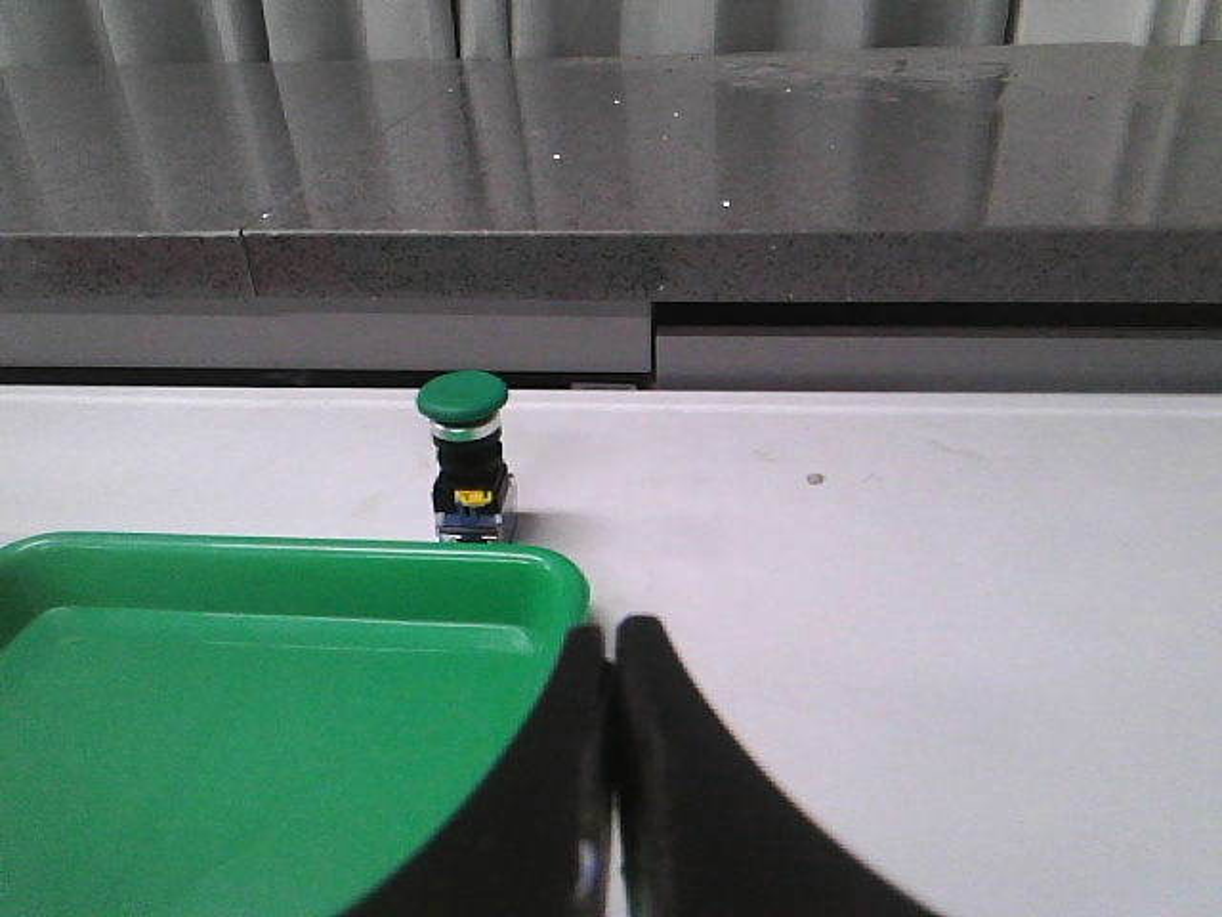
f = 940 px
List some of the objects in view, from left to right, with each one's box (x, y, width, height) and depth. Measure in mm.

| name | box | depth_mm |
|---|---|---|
| green tray | [0, 533, 588, 384] | 340 |
| black bottle with green cap | [416, 371, 100, 172] | 396 |

